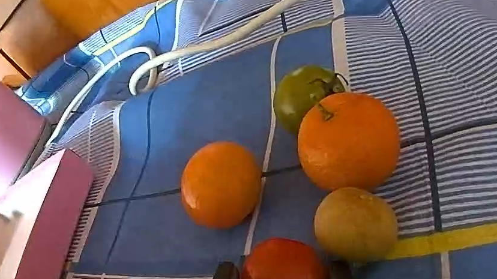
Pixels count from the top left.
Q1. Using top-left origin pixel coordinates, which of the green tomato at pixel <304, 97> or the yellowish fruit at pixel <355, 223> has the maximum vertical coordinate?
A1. The yellowish fruit

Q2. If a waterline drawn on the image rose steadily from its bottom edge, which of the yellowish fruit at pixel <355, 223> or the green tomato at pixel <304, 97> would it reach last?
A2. The green tomato

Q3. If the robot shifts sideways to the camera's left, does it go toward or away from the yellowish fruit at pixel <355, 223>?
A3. Away from

